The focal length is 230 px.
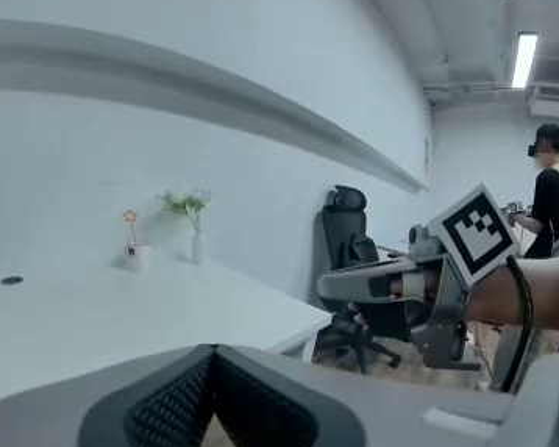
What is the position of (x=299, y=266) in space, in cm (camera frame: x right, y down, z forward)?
(12.8, 27.1, 151.5)

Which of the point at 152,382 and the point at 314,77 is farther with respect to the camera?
the point at 314,77

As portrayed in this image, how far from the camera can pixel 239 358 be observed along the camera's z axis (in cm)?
9.0

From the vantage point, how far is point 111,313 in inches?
15.51

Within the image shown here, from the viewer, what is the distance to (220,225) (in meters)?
1.01

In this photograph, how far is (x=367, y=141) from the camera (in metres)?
1.75

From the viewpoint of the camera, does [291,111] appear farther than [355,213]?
No

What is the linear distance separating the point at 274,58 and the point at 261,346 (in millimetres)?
1092

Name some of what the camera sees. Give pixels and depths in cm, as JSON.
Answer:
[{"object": "cup", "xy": [135, 252], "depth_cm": 62.5}]

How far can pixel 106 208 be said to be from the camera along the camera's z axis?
0.63 metres

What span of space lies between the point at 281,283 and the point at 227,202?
0.64m

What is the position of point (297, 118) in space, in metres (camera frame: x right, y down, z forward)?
(0.118, -0.590, 1.300)

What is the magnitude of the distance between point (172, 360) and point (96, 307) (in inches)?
19.44

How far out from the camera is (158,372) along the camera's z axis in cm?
6.9

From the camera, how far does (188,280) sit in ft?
2.17

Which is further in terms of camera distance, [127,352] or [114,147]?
[114,147]

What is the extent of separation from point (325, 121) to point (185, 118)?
82.5cm

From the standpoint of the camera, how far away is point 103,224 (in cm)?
62.8
